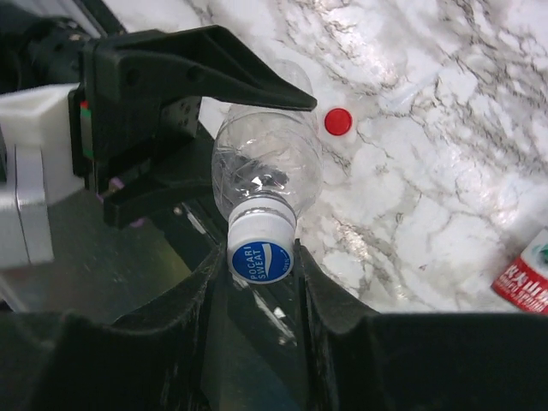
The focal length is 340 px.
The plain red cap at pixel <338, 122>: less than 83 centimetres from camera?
Yep.

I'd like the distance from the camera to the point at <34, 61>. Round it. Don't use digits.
Nineteen centimetres.

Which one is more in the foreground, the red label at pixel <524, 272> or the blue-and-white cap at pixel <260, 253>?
The blue-and-white cap.

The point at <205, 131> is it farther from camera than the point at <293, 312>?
Yep.

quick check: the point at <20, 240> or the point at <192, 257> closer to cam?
The point at <20, 240>.

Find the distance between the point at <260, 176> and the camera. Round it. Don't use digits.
Sixteen centimetres.

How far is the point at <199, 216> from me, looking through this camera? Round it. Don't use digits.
Forty-eight centimetres.

